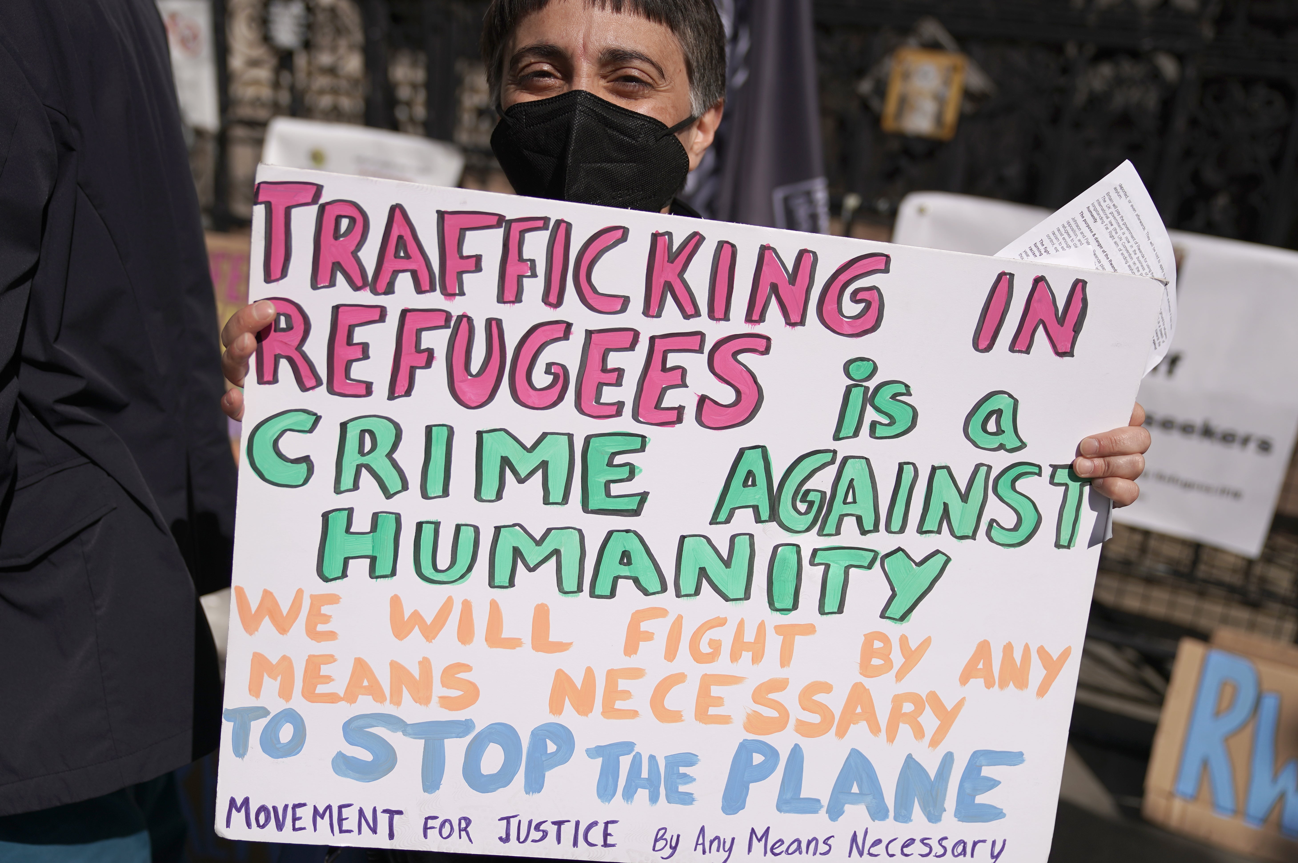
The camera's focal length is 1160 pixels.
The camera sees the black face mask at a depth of 74.1 cm.
